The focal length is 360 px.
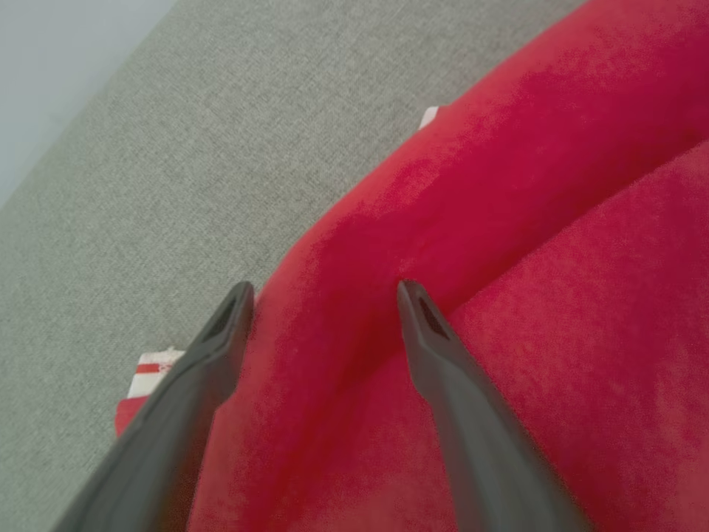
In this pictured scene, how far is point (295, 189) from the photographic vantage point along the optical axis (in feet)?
0.475

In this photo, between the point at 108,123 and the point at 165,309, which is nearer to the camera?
the point at 165,309

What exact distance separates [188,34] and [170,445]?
0.654 feet

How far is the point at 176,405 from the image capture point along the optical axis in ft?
0.218

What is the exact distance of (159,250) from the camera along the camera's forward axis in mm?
148

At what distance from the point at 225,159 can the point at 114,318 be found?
8.3 centimetres

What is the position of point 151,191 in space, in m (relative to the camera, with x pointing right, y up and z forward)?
(-0.092, 0.034, 0.156)

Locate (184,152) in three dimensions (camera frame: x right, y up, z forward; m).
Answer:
(-0.077, 0.051, 0.158)

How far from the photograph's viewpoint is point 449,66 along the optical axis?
14.7 cm

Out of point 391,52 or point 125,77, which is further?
point 125,77

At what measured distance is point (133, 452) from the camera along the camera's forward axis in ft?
0.186

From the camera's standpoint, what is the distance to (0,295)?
0.157 metres

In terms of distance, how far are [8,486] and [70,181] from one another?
14.4 cm

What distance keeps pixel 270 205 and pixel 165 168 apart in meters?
0.057

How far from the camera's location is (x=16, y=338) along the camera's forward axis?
0.149 meters

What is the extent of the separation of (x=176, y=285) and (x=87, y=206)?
68 mm

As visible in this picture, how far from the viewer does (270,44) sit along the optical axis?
16.5cm

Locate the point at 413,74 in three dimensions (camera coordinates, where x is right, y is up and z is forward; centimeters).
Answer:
(2.4, 7.7, 14.9)

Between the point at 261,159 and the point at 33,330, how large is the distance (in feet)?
0.431

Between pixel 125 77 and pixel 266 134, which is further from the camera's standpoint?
pixel 125 77

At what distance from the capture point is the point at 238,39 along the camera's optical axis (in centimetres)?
17.0
